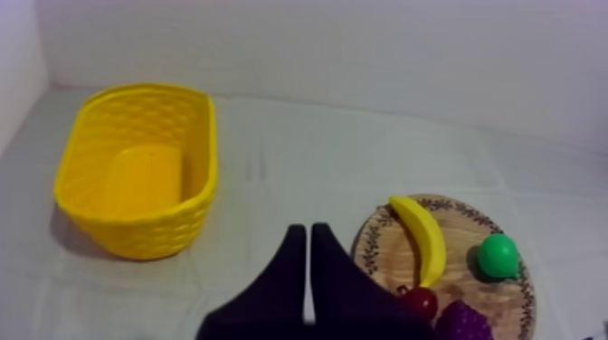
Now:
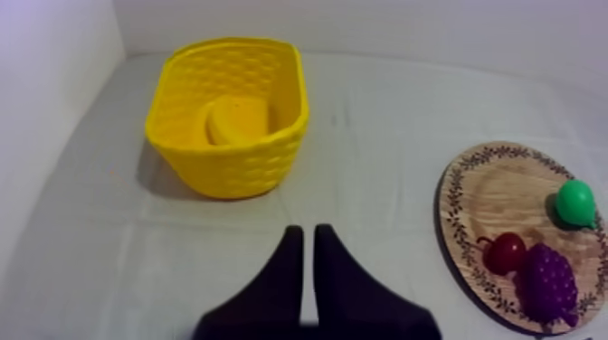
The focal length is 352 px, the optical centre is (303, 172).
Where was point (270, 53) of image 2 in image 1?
[185, 103]
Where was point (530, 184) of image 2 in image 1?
[451, 237]
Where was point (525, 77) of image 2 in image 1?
[453, 120]
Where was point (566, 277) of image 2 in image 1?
[485, 337]
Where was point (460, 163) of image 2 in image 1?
[378, 219]
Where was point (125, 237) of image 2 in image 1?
[41, 294]
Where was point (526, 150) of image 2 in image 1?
[448, 202]
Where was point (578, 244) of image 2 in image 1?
[500, 296]
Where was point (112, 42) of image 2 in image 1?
[34, 74]
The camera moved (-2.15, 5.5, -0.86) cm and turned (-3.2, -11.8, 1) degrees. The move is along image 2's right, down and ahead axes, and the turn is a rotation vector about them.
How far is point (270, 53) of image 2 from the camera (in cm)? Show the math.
In image 1: (185, 103)
Lens distortion: too large to triangulate
Estimated depth ≈ 50.6 cm
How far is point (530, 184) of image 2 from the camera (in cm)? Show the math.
In image 1: (451, 237)
Lens distortion: too large to triangulate
Estimated depth ≈ 48.4 cm
